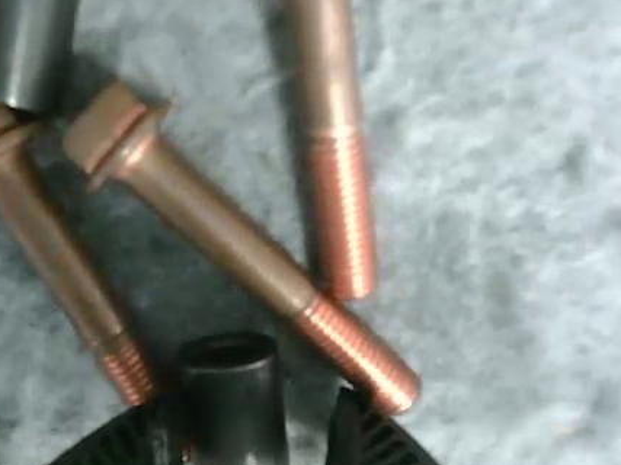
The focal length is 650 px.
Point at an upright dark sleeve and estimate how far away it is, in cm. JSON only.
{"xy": [239, 438], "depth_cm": 10.9}
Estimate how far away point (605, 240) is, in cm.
11.0
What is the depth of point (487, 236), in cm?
11.1
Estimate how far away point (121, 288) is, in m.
0.121
